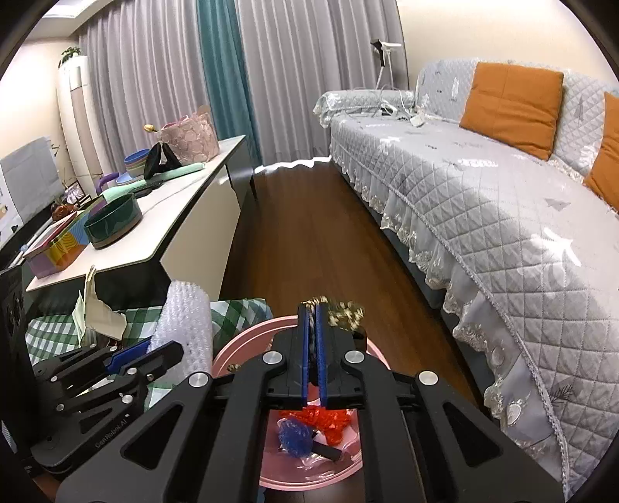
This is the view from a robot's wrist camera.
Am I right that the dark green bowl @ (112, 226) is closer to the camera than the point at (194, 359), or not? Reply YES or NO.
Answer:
NO.
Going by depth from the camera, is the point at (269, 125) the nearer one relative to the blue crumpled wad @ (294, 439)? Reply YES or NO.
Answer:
NO.
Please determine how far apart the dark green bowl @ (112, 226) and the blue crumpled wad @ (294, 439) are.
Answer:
53.8 centimetres.
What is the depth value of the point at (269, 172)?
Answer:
188.3 centimetres.
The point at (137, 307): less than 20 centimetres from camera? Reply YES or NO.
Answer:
NO.
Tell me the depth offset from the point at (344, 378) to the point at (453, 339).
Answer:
45.8 centimetres.
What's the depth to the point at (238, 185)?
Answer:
93.7 centimetres.
